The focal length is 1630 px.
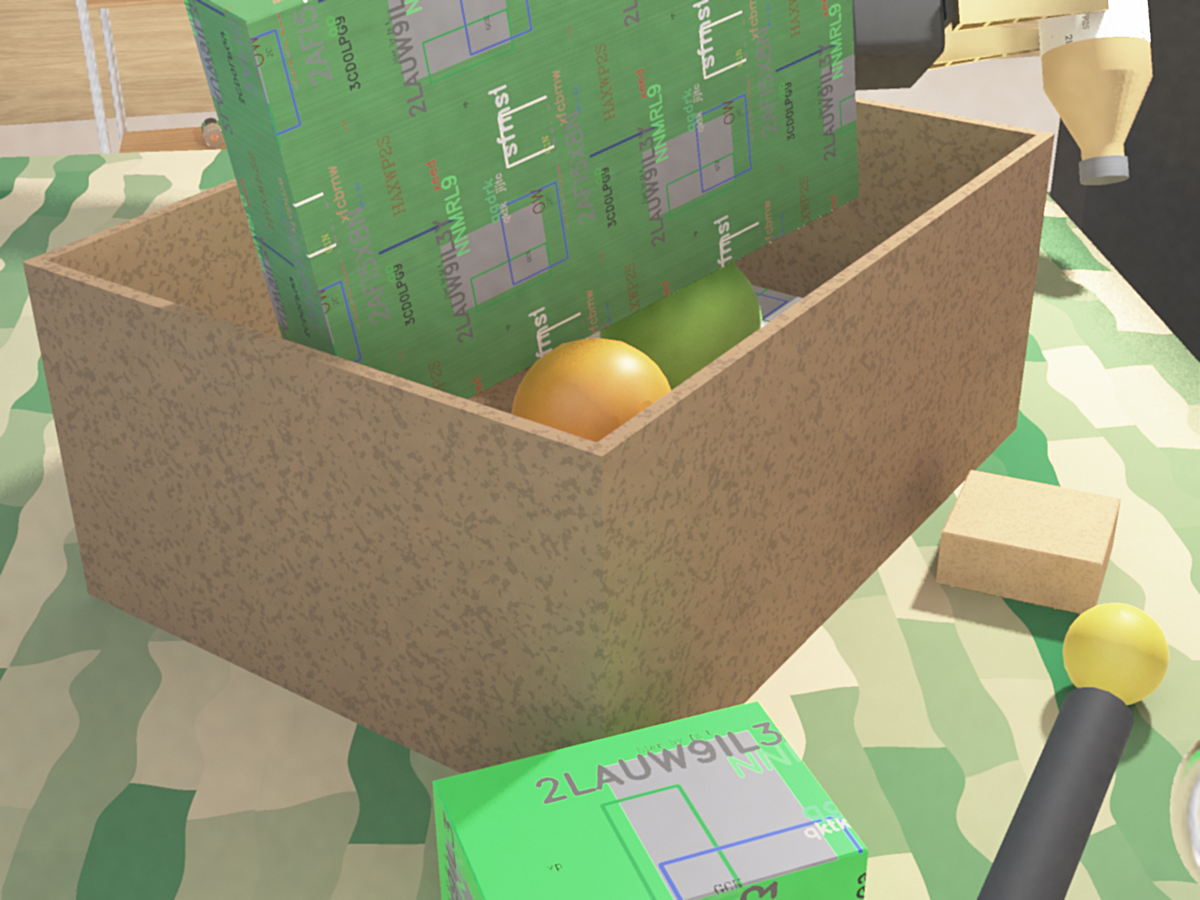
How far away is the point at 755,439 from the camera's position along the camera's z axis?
636mm

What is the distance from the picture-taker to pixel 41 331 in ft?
2.32

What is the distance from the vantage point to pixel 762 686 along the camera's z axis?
70.9 cm

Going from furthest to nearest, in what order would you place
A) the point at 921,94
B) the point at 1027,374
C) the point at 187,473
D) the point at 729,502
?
the point at 921,94, the point at 1027,374, the point at 187,473, the point at 729,502

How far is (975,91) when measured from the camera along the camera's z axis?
3.92 meters

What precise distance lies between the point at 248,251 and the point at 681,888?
0.41m

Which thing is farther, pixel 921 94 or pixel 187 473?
pixel 921 94

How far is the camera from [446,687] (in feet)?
2.11

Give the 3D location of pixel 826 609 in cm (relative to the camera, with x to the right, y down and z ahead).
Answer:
(10.4, 7.3, 74.7)

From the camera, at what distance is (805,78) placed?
735mm

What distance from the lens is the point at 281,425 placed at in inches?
25.03

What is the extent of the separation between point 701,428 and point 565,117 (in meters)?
0.15

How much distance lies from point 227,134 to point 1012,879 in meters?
0.40

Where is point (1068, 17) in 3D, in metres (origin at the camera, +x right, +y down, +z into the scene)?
(0.296, -0.273, 1.033)

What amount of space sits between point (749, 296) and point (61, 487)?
14.86 inches

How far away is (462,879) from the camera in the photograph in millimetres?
543

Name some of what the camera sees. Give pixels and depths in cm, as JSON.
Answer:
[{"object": "bottle", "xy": [1098, 81], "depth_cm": 102.6}, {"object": "ball", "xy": [1116, 652], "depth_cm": 67.0}]

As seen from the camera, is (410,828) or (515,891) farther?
(410,828)
